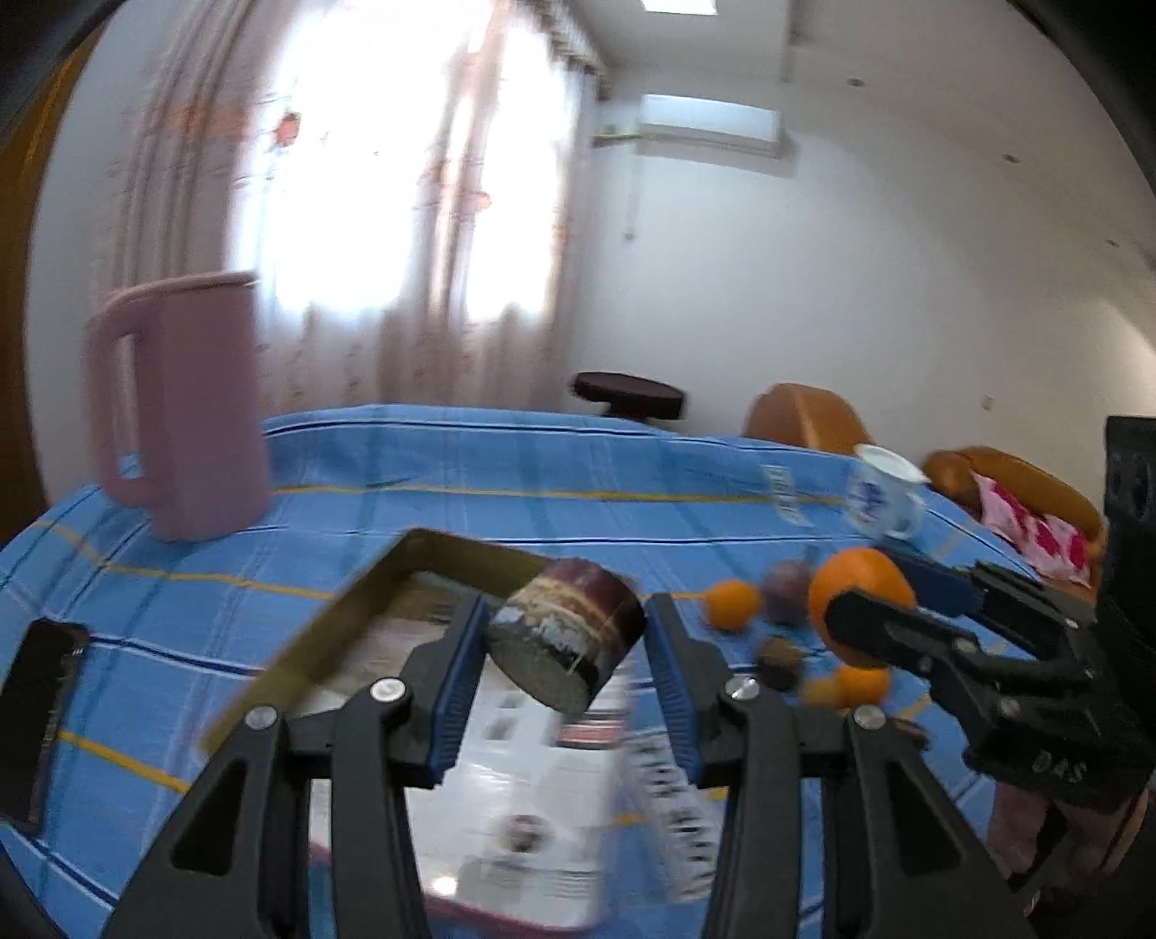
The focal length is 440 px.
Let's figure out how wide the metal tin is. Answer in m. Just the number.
0.031

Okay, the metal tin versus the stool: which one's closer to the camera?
metal tin

